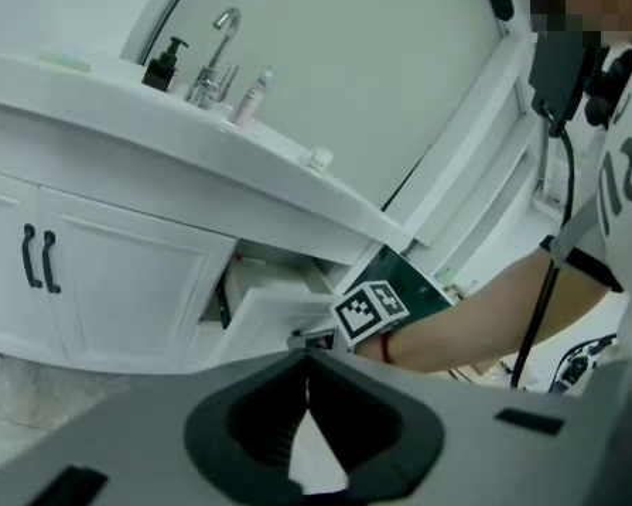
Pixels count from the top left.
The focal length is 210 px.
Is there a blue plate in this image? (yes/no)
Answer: no
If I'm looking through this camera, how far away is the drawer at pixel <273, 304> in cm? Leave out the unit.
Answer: 30.2
